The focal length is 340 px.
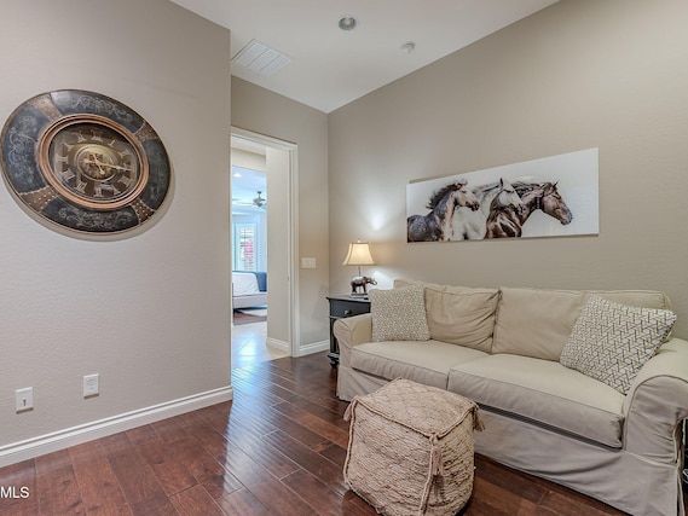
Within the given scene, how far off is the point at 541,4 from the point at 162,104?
9.21 feet

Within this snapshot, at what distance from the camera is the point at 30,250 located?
184 centimetres

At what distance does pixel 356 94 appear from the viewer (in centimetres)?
381

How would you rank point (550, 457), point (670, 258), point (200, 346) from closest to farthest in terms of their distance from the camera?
point (550, 457) → point (670, 258) → point (200, 346)

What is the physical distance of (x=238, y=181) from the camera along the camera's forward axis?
6991 mm

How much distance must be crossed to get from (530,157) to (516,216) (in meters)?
0.45

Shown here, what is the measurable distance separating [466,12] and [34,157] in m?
3.03

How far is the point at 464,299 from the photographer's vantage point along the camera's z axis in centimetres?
263

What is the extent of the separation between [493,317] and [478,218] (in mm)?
856

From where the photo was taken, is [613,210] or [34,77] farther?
[613,210]

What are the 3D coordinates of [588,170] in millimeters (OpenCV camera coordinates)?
(1645, -588, 2362)

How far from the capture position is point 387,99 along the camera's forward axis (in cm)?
360

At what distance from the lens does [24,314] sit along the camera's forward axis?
5.99 ft

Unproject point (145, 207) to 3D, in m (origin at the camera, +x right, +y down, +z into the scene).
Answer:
(-1.35, -0.35, 2.24)

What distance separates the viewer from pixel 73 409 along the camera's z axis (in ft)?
6.48

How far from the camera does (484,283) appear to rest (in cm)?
288

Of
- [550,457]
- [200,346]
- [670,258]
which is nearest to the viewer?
[550,457]

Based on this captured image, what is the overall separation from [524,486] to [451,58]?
3.23m

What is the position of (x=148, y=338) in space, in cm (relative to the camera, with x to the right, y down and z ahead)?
(-136, 56, 228)

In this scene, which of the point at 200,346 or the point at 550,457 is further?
the point at 200,346

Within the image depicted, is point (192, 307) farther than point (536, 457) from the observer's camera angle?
Yes

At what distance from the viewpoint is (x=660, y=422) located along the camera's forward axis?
57.1 inches

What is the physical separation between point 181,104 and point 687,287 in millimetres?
3448
